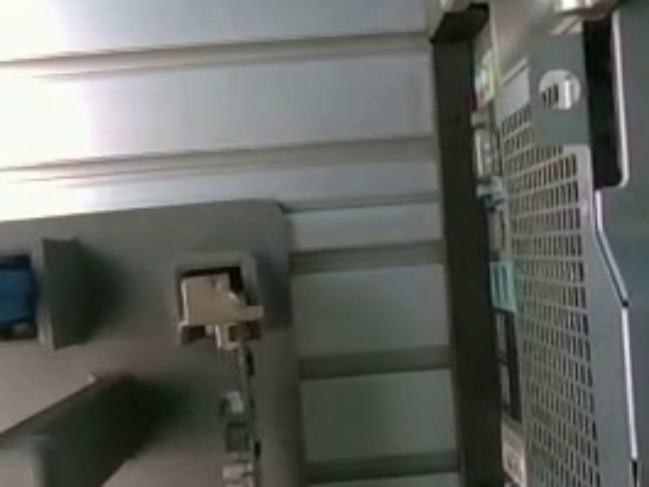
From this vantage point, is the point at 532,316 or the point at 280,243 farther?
the point at 280,243

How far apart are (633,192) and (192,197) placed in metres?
0.19

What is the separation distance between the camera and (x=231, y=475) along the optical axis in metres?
0.29

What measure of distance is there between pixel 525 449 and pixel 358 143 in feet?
0.42

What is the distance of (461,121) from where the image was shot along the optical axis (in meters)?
0.34

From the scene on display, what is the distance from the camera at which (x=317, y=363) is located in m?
0.36

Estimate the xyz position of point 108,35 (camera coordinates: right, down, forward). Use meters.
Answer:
(-0.080, -0.078, 0.364)

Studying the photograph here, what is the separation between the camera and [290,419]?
358 mm

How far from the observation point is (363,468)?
1.187 feet

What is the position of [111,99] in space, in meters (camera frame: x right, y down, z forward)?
(-0.080, -0.054, 0.365)

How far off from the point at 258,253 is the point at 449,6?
114 millimetres

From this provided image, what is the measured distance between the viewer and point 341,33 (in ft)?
1.19

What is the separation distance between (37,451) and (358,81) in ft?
0.64

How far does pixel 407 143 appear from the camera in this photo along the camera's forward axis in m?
0.36

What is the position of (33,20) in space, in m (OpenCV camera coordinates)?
(-0.109, -0.083, 0.365)

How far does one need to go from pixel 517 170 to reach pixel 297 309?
0.361 feet

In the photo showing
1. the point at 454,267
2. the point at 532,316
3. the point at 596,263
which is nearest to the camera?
the point at 596,263

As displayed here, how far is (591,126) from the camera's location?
21.1 centimetres

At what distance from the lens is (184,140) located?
36.4 centimetres

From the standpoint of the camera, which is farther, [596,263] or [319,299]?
[319,299]

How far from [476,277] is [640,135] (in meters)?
0.14

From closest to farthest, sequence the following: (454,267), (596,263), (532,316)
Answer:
(596,263) < (532,316) < (454,267)

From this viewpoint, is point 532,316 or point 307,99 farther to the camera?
point 307,99
